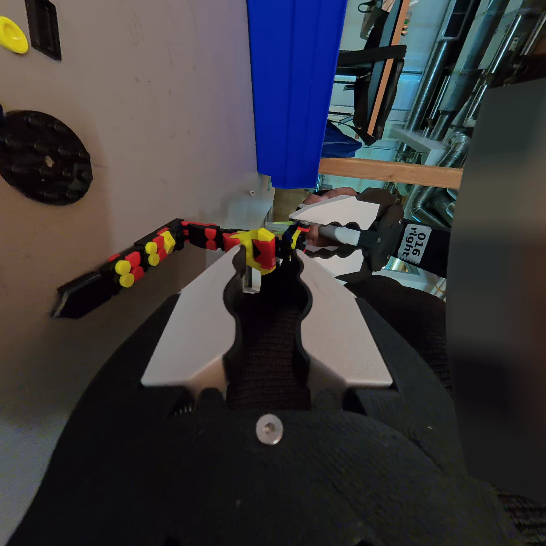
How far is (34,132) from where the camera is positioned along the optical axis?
8.0cm

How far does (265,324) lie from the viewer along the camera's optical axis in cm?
26.0

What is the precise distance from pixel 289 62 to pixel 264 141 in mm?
99

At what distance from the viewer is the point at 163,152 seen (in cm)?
15.2

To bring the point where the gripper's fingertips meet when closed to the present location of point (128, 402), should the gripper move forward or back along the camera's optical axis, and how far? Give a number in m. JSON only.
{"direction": "back", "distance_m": 0.094}

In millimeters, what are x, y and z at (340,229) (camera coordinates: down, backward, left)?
(-47, -248, -73)

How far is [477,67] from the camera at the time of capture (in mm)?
3619

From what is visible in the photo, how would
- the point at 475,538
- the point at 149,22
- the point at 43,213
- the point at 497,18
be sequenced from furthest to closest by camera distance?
the point at 497,18
the point at 149,22
the point at 43,213
the point at 475,538

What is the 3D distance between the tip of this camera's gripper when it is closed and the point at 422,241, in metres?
0.18

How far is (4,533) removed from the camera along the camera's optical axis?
0.310 ft

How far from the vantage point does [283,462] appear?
4.5 centimetres

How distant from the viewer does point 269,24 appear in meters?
0.25

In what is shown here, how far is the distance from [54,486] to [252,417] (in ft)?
0.13

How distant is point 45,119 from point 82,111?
2.0 cm

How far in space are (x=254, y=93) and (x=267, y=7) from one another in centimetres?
7.8

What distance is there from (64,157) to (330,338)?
0.12 metres

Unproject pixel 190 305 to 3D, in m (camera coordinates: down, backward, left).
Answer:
(0.013, -0.089, 0.032)

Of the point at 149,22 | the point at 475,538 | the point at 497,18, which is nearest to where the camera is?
the point at 475,538

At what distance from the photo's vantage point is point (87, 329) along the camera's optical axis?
0.385 ft

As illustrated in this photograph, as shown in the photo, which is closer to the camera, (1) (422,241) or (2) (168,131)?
(2) (168,131)

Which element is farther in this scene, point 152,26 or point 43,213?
point 152,26

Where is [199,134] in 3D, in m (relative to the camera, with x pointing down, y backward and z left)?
(-0.116, -0.192, 0.061)

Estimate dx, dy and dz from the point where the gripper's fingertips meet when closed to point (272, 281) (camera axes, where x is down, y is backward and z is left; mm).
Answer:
(28, -201, 1)

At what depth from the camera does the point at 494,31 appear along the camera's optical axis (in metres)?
3.40

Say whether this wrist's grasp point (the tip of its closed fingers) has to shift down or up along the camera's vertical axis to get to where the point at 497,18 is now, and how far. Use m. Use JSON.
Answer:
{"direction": "up", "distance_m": 3.635}

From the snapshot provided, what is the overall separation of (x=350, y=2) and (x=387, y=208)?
7.09 metres

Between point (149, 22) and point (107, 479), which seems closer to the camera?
point (107, 479)
